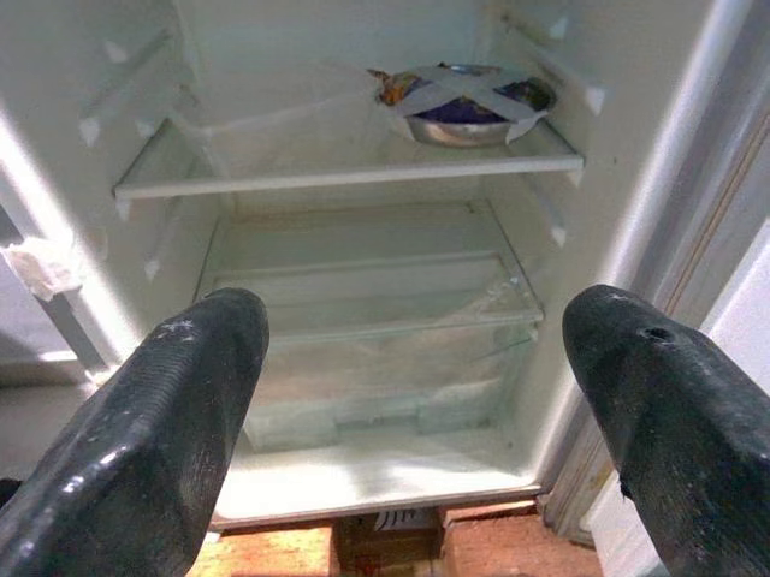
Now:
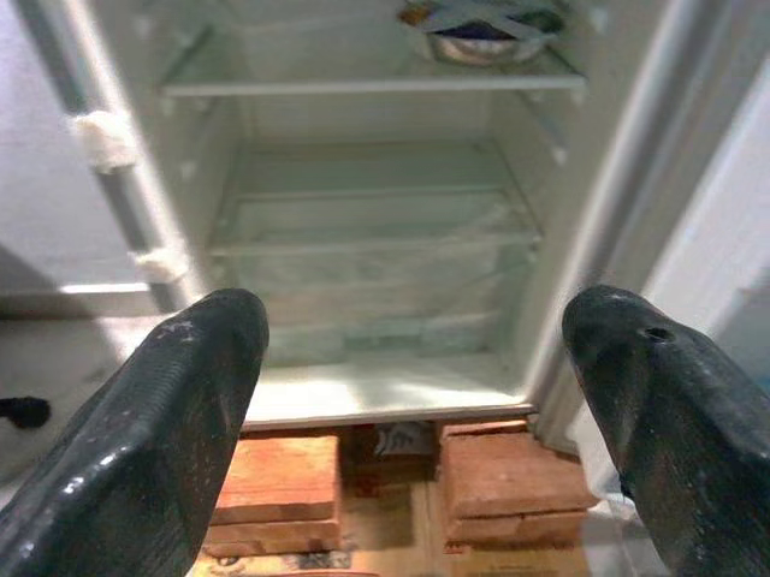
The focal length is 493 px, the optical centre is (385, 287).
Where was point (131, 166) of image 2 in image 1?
[77, 289]
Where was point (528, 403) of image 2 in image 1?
[537, 484]
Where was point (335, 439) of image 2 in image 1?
[328, 531]
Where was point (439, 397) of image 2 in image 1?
[440, 480]
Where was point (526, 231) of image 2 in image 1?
[527, 309]
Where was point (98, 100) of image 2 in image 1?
[33, 226]
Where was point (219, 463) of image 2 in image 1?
on the gripper
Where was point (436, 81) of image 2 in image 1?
[418, 169]
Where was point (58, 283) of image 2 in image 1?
[37, 350]
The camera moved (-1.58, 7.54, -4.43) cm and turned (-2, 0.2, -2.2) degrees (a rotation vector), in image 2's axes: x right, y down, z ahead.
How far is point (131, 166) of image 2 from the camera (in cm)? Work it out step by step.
In image 1: (77, 289)
Lens distortion: small
Without the rotation = (77, 289) rotated by (2, -0.2, 2.2) degrees = (75, 260)
Disparity in y = 260 - 166 = 94 px
Pixels from centre = 260 - 287 = -27 px
Depth = (focal length * move down - pixels from centre * move ahead) / disparity = (493 * 7.54 - (-27) * (-4.43)) / 94 = (3717.22 - 119.61) / 94 = 3597.61 / 94 = 38.3 cm
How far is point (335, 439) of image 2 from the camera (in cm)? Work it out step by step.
In image 1: (328, 531)
Lens distortion: small
Without the rotation = (328, 531) rotated by (2, -0.2, 2.2) degrees = (318, 508)
Disparity in y = 508 - 439 = 69 px
Pixels from centre = 508 - 287 = 221 px
Depth = (focal length * move down - pixels from centre * move ahead) / disparity = (493 * 7.54 - 221 * (-4.43)) / 69 = (3717.22 - (-979.03)) / 69 = 4696.25 / 69 = 68.1 cm
